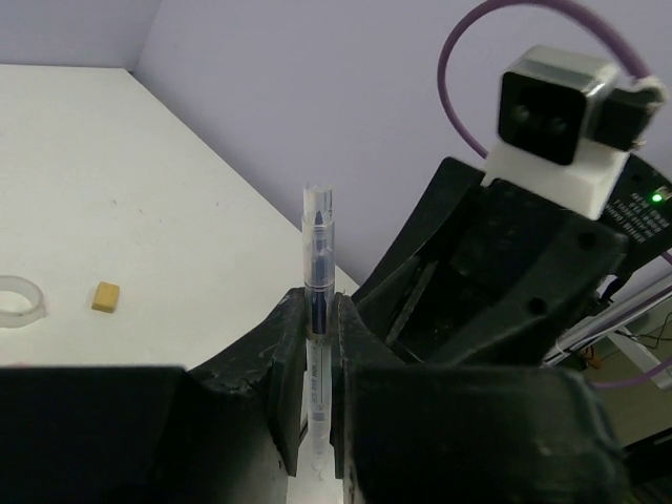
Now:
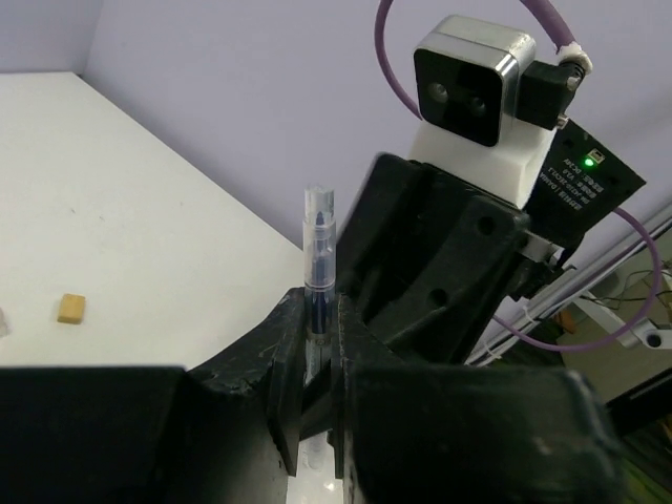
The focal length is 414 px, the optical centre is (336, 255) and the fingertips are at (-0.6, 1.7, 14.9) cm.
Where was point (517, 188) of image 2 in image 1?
[589, 205]
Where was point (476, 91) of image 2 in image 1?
[558, 112]
